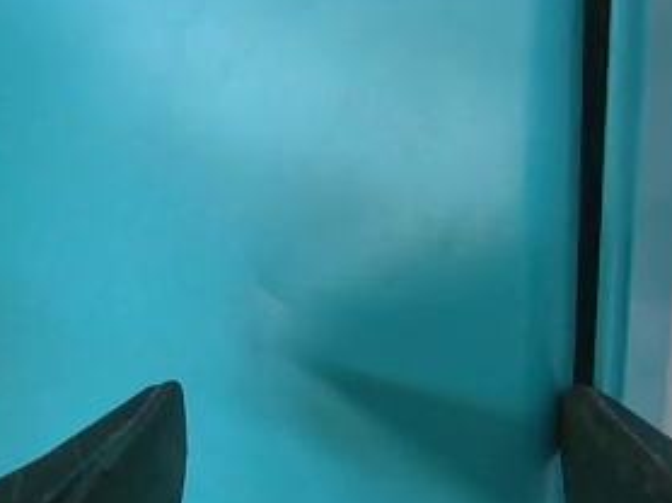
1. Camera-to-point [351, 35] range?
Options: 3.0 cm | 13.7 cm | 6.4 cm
13.7 cm
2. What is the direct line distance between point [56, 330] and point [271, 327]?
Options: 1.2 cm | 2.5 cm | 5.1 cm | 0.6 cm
5.1 cm
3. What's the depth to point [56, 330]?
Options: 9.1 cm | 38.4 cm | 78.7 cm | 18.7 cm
18.7 cm
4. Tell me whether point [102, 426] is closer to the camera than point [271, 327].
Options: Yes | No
Yes
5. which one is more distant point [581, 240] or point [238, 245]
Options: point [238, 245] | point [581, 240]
point [238, 245]
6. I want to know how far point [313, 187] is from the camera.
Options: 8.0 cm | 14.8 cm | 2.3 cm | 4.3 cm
14.8 cm
